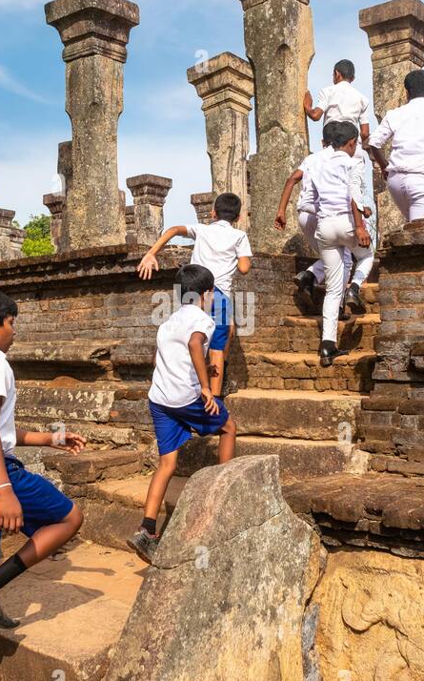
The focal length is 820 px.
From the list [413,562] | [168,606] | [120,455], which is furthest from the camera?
[120,455]

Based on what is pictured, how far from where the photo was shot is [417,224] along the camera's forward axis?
4.53 m

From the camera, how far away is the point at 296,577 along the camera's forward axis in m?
3.75

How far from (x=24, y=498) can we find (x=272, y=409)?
2.02 metres

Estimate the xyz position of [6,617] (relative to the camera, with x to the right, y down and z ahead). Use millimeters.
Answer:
(-863, 1161, 3394)

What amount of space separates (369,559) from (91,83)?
219 inches

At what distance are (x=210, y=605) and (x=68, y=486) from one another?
2225mm

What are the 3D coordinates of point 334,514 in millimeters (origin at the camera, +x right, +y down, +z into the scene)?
(578, 820, 3839)

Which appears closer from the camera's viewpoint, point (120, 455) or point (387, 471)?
point (387, 471)

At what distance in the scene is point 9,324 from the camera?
11.1 feet

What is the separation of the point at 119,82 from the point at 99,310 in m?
2.72

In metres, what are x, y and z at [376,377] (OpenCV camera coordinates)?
(0.91, 0.20, 4.53)

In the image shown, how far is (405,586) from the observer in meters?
3.73

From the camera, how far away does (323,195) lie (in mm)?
5598

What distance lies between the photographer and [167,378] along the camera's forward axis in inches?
170

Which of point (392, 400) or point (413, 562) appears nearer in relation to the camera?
point (413, 562)

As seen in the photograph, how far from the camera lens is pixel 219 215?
18.0ft

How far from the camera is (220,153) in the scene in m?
11.8

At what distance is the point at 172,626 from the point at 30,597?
1.16 meters

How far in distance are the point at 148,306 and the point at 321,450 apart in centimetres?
210

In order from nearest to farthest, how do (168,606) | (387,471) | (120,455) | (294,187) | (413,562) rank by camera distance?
(168,606)
(413,562)
(387,471)
(120,455)
(294,187)

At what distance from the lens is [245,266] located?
5254 mm
